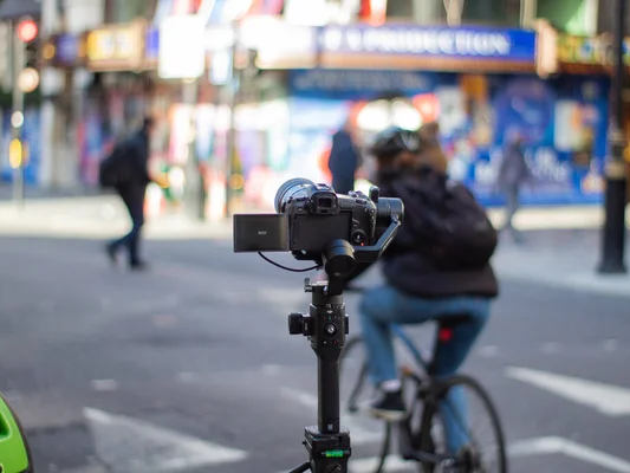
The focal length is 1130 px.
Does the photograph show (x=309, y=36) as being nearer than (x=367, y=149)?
No

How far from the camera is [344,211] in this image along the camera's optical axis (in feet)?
10.5

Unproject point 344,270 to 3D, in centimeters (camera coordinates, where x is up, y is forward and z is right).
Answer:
(-9, 314, 8)

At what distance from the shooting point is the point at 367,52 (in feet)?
86.0

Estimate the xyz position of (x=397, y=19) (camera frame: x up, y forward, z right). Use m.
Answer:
(5.42, 28.26, 2.07)

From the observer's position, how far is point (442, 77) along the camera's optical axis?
93.6ft

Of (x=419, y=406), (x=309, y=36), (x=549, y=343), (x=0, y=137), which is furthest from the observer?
(x=0, y=137)

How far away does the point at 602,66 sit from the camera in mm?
28570

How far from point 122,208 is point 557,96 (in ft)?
38.9

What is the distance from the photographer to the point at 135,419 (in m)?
6.71

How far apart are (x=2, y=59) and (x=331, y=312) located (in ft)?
142

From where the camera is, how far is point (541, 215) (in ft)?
87.4

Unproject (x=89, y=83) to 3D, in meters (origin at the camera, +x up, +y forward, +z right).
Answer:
(5.02, 37.23, -7.41)

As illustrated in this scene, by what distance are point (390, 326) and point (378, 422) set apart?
1.70m

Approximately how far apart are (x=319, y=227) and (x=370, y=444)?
3.37 metres

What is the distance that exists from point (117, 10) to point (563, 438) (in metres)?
30.8

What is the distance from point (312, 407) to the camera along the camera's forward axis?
715cm

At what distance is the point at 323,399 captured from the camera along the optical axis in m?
3.29

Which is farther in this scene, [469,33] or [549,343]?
[469,33]

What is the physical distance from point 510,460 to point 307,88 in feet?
71.7

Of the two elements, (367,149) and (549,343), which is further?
(549,343)

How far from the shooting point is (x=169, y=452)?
6.02 m

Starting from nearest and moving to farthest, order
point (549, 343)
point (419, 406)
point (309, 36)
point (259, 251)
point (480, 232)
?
point (259, 251) → point (480, 232) → point (419, 406) → point (549, 343) → point (309, 36)
